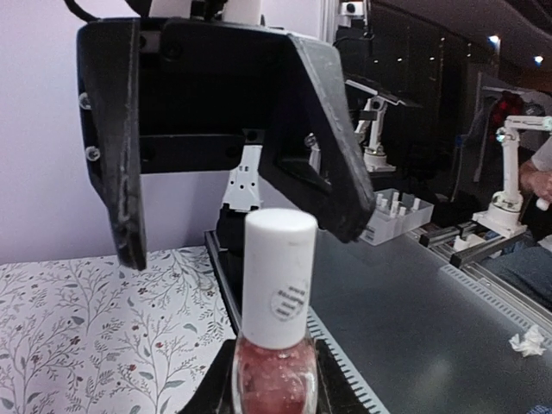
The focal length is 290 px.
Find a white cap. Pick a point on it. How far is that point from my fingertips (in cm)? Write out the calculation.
Where the fingertips would meet: at (274, 351), depth ~ 9.4 cm
White cap: at (280, 235), depth ~ 5.9 cm
Ahead = object depth - fingertip depth = 5.9 - 9.4 = -3.5 cm
Right of the fingertips ~ 0.1 cm
Down from the fingertips ~ -4.5 cm
Straight-line distance = sqrt(ahead**2 + right**2 + down**2) = sqrt((-3.5)**2 + 0.1**2 + (-4.5)**2) = 5.7 cm
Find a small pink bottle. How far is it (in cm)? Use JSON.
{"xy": [274, 379], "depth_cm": 5.9}
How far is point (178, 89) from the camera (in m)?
0.113
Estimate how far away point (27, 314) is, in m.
0.372
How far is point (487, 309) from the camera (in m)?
0.435
